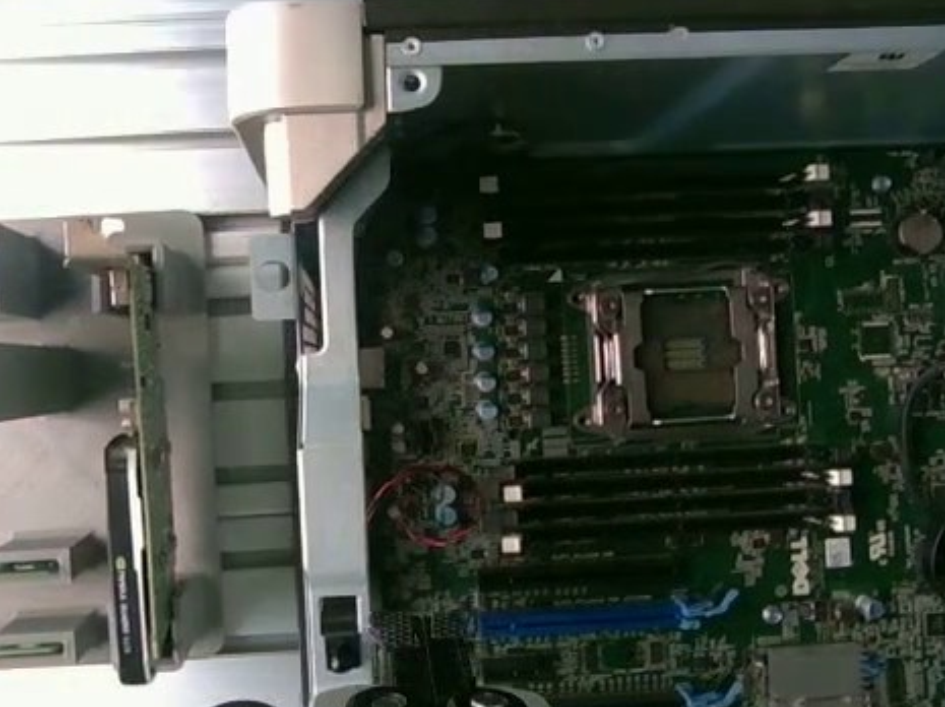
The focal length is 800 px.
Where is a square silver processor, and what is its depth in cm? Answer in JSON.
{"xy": [681, 344], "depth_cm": 36.3}
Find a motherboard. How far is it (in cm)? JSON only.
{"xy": [641, 366], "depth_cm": 36.2}
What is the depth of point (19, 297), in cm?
34.9
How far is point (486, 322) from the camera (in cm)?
35.6
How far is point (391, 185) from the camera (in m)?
0.364
